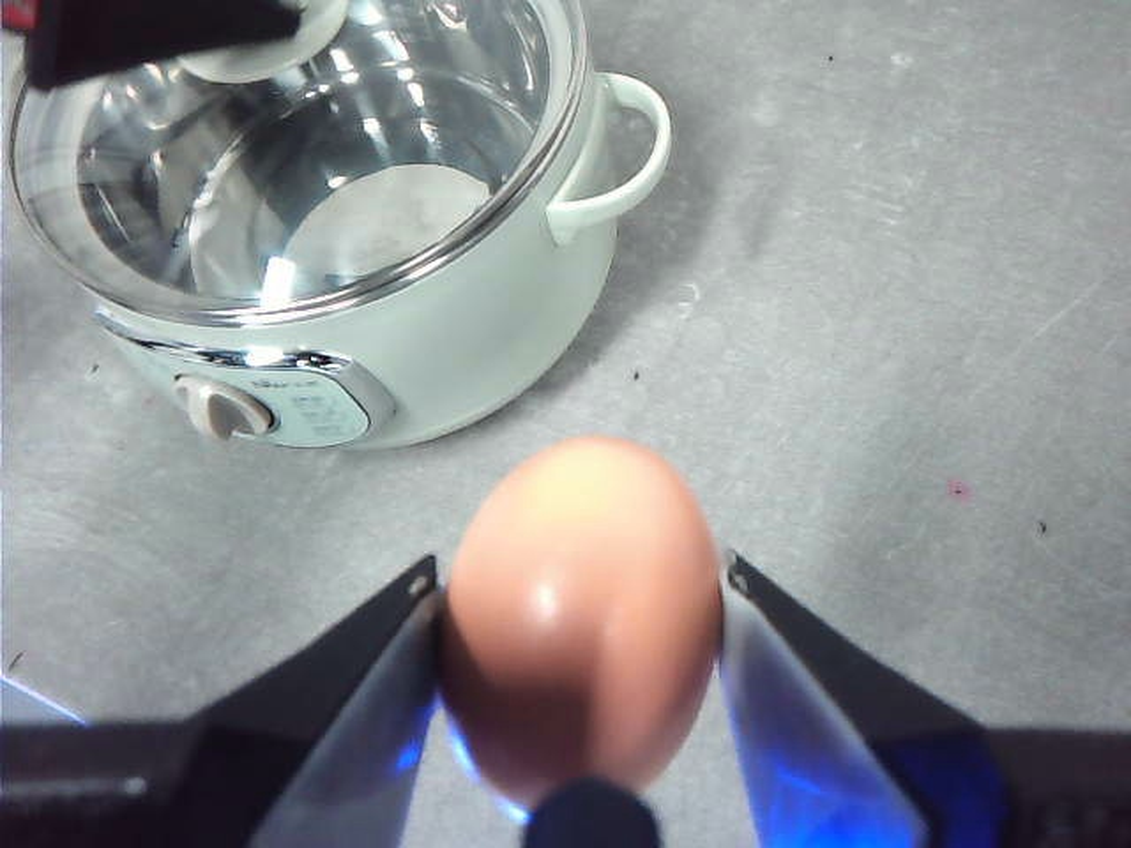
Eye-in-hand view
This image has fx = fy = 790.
Is the egg @ (584, 617)'s center x pixel coordinate less than the knob's?
Options: no | yes
no
An arrow in the image starts at the egg @ (584, 617) and ends at the knob. Ignoring vertical movement, which way does it point, left or right?
Options: right | left
left
Applying a synthetic depth-of-field filter focused right near the lens, which would lose more detail, the knob or the egg @ (584, 617)?
Options: the knob | the egg
the knob
Which half of the photo should I crop off to remove the part of the pot @ (340, 230), right or left?
Options: left | right
left
One statement says the lid is right of the image centre; another says it is left. Which should be accepted, the second or the first?
Options: the second | the first
the second
